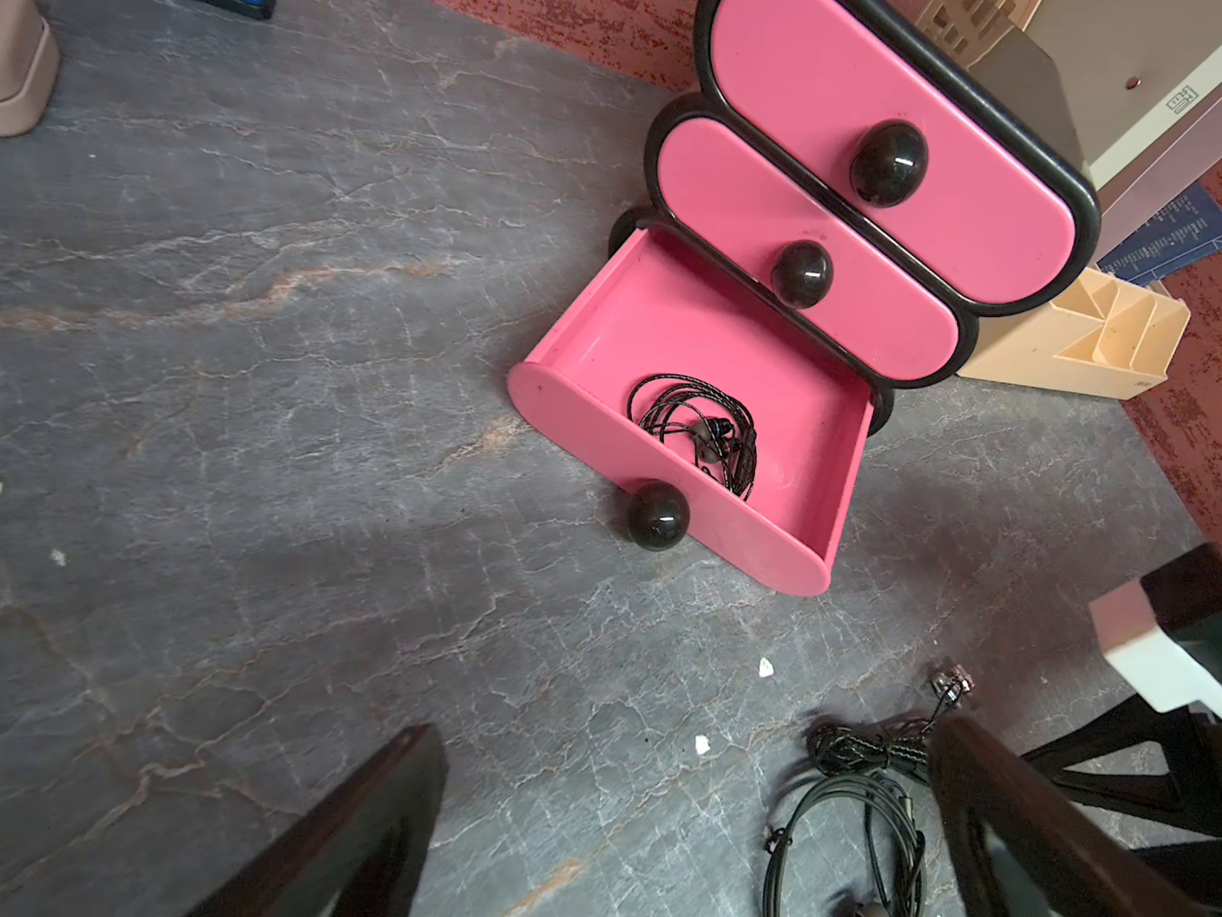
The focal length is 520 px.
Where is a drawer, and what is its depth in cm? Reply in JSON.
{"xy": [737, 202], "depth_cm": 25.9}
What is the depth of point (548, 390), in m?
0.23
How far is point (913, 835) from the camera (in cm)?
23.4
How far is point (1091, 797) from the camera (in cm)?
24.0
